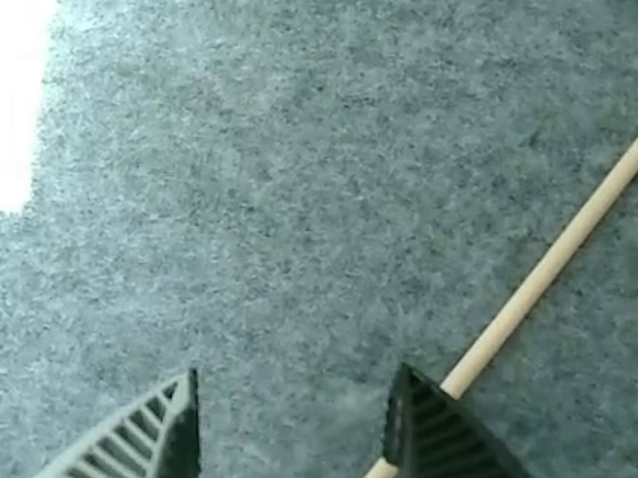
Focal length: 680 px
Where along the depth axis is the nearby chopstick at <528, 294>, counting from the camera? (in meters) 0.190 m.
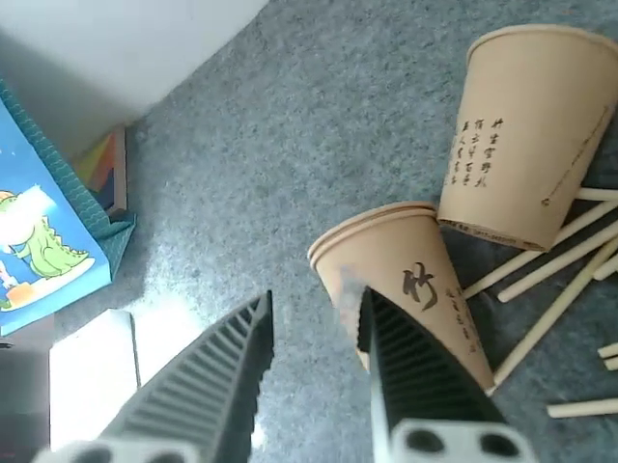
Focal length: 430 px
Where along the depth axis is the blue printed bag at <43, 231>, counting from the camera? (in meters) 0.407 m.
